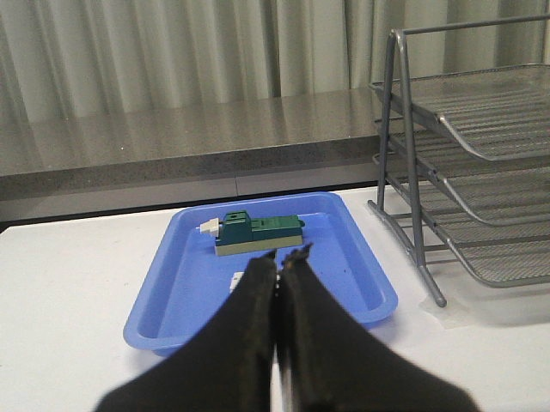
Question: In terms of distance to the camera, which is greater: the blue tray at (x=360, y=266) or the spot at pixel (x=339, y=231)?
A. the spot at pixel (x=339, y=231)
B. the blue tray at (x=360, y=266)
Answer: A. the spot at pixel (x=339, y=231)

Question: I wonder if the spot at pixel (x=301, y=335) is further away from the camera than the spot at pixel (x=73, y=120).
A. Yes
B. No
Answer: B. No

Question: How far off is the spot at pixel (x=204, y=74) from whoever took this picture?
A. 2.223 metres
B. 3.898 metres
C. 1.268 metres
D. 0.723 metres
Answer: C. 1.268 metres

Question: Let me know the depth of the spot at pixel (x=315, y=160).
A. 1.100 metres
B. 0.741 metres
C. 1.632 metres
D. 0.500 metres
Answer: B. 0.741 metres

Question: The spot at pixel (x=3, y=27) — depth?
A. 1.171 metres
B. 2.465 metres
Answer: A. 1.171 metres

